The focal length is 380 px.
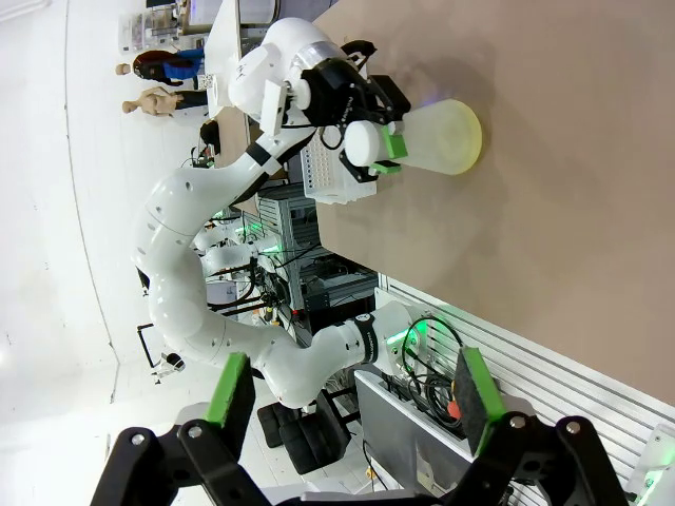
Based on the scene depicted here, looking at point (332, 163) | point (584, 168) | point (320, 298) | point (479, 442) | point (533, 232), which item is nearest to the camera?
point (479, 442)

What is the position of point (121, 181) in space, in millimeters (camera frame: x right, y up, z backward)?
(-2422, 845, -3759)

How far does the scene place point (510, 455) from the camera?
91 mm

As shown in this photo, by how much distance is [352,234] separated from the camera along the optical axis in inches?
34.16

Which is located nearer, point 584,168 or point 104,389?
point 584,168

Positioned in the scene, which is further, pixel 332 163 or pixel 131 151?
pixel 131 151

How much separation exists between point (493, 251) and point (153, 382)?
425.2cm

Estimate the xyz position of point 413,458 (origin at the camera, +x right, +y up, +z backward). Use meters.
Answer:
(0.210, -0.564, -0.968)

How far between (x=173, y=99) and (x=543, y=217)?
4212mm

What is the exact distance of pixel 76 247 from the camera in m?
3.609

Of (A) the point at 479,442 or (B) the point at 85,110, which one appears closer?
(A) the point at 479,442

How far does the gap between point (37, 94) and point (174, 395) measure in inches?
147.28

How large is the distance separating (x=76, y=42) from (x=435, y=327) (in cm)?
476.9

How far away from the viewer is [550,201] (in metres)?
0.400

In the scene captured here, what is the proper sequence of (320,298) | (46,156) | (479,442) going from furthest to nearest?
(46,156)
(320,298)
(479,442)

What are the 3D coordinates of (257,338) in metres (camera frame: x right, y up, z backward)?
(-0.173, -0.172, -0.792)

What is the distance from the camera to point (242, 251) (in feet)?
6.188

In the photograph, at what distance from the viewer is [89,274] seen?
146.27 inches

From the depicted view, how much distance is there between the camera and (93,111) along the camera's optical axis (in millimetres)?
3457

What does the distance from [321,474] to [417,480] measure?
71.16 inches

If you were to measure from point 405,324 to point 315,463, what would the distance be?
1.960m

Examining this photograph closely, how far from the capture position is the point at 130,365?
4.029 m

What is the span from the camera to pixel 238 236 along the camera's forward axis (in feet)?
8.077
